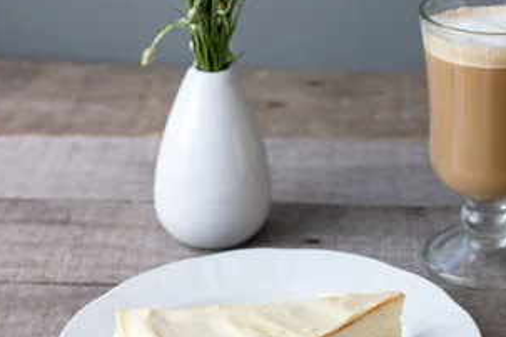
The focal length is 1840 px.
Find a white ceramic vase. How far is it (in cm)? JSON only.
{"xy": [211, 164], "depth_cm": 97.7}
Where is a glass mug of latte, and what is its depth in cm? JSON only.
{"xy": [496, 124], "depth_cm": 94.7}
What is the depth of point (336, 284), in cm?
91.7
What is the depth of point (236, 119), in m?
0.98
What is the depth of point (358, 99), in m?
1.23
